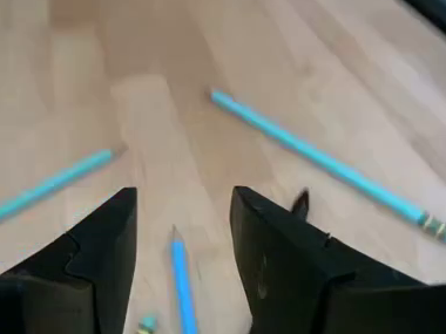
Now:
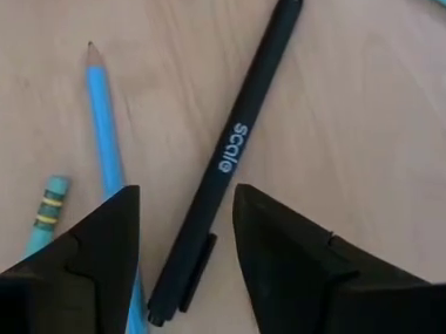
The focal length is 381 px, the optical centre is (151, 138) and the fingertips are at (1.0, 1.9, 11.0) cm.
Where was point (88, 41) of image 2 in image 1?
[172, 224]
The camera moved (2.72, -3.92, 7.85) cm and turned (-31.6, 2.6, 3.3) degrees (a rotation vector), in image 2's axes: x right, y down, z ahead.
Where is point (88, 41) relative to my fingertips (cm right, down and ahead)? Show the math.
Match in image 1: (172, 224)
Lens distortion: small
With the camera's turn undone = (172, 224) rotated by (31.6, -2.6, -3.3) degrees = (153, 7)
Parallax in x = 153 - 88 = 65 px
Pixels from centre = 153 - 151 = 2 px
Depth = (focal length · move right - pixels from centre · move ahead) / parallax = (381 · 2.72 - 2 · 7.85) / 65 = (1036.32 - 15.7) / 65 = 1020.62 / 65 = 15.7 cm
Right of the camera = (x - centre x) · depth / focal length = (88 - 151) · 15.7 / 381 = -2.6 cm
Down from the camera = (y - centre y) · depth / focal length = (41 - 138) · 15.7 / 381 = -4.0 cm
Offset = (right, down, depth) - fingertips = (-2.6, -4.0, 15.7) - (1.0, 1.9, 11.0) = (-3.6, -5.9, 4.7) cm
Is that point where the fingertips would close? no
